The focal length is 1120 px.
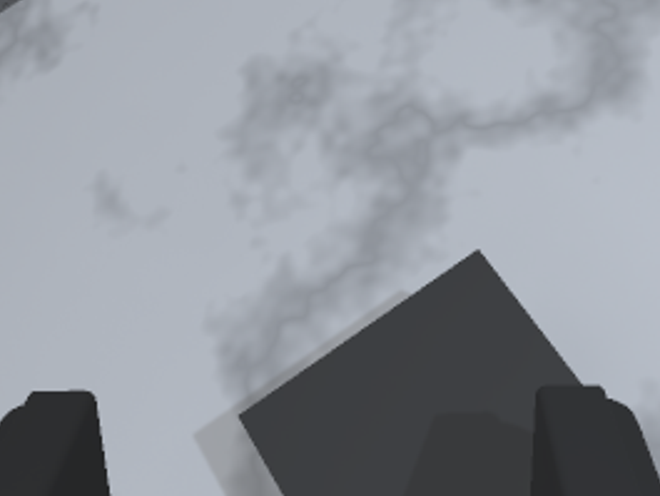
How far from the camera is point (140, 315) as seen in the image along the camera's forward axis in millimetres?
239

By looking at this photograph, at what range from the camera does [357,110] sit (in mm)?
244

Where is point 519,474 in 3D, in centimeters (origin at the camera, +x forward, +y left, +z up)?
(16.4, -2.8, -3.4)

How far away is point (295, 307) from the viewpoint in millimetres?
228

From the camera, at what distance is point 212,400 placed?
225mm

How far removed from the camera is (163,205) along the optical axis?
0.818 feet

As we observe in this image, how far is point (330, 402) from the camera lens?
179mm

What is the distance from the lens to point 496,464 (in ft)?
0.545

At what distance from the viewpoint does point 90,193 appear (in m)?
0.257

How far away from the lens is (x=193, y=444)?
222 mm
